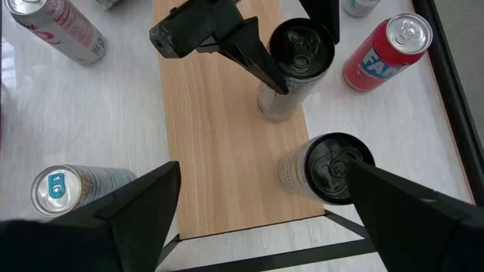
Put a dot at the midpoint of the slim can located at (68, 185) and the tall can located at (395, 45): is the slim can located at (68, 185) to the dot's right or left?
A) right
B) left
B) left
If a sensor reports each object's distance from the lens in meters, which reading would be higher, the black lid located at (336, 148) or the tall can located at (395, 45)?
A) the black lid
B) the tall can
B) the tall can
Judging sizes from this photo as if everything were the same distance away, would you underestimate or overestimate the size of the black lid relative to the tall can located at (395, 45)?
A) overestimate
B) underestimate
A) overestimate
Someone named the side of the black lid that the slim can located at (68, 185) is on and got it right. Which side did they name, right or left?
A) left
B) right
A) left
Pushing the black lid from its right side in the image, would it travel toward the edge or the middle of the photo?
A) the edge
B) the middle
B) the middle
